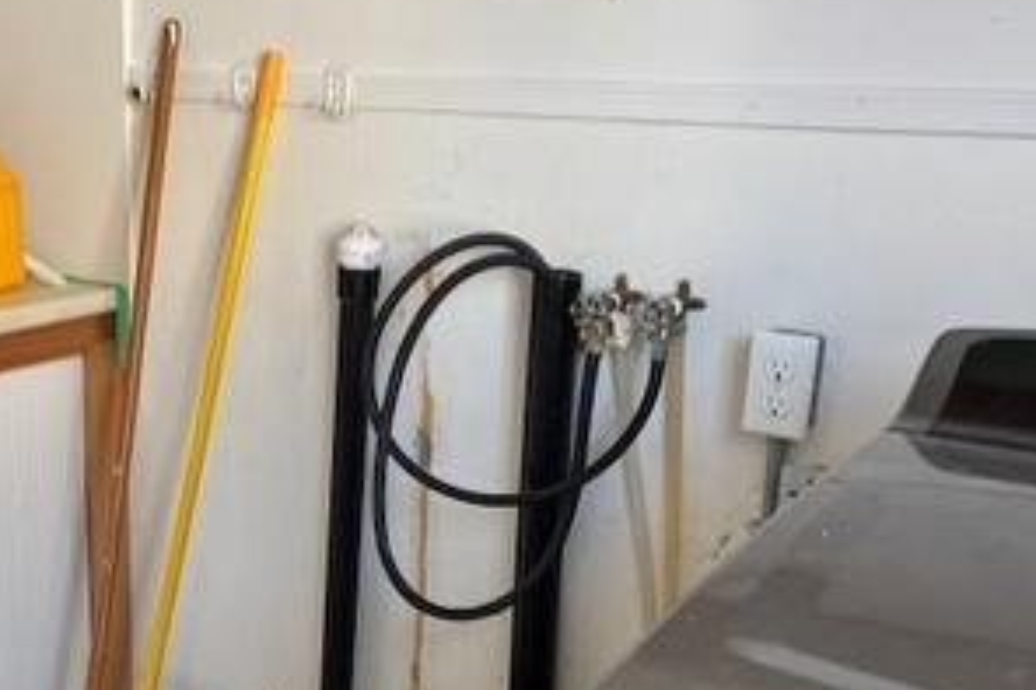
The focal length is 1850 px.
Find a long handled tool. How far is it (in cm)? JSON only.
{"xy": [113, 502], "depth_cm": 244.6}
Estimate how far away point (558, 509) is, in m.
2.14
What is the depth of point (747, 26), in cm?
193.1
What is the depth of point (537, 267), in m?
2.07
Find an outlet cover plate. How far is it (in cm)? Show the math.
Location: (782, 383)
Edges: (771, 436), (792, 330)
Size in pixels = √((792 − 771)² + (436 − 330)²) = 108 px
Physical size ≈ 11.3 cm
Distance from the camera = focal length × physical size / size in pixels = 1850 × 11.3 / 108 = 193.6 cm
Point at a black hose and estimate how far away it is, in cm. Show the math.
Location: (449, 488)
Edges: (463, 239), (498, 614)
Size in pixels = √((498 − 463)² + (614 − 239)²) = 377 px
Physical size ≈ 43.0 cm
Distance from the camera = focal length × physical size / size in pixels = 1850 × 43.0 / 377 = 211.0 cm
